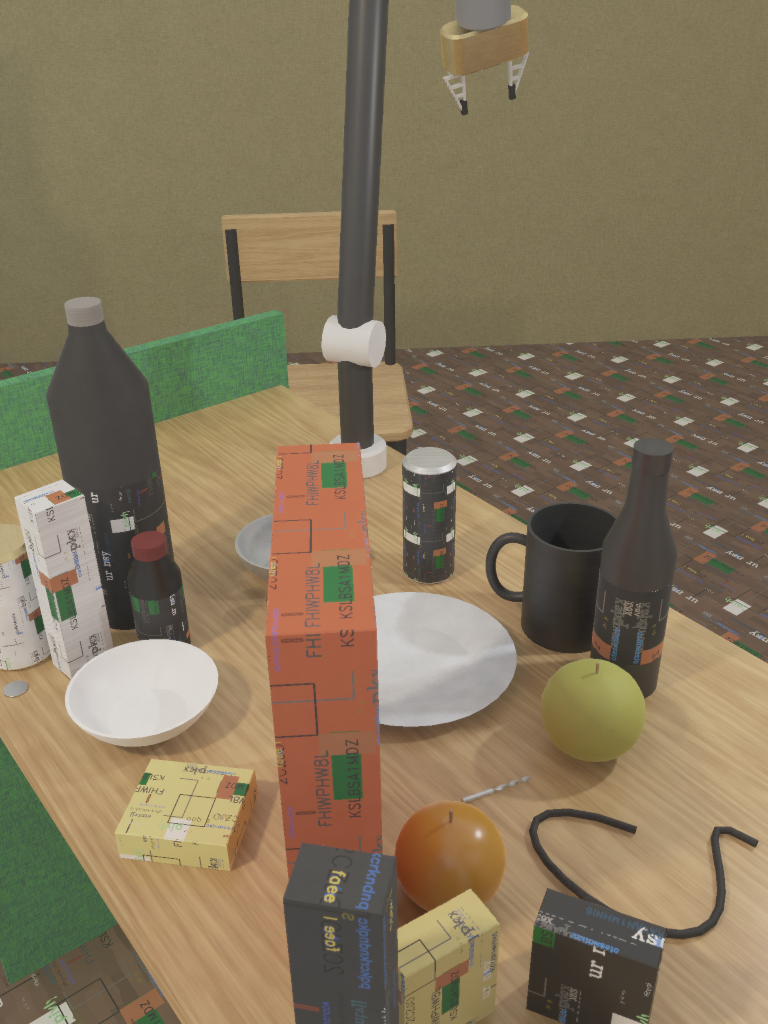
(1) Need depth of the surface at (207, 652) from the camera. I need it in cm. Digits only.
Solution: 93.9
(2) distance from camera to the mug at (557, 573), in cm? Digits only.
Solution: 89.0
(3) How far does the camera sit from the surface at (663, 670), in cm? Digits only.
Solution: 90.6
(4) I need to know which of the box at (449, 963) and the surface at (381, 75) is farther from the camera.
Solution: surface at (381, 75)
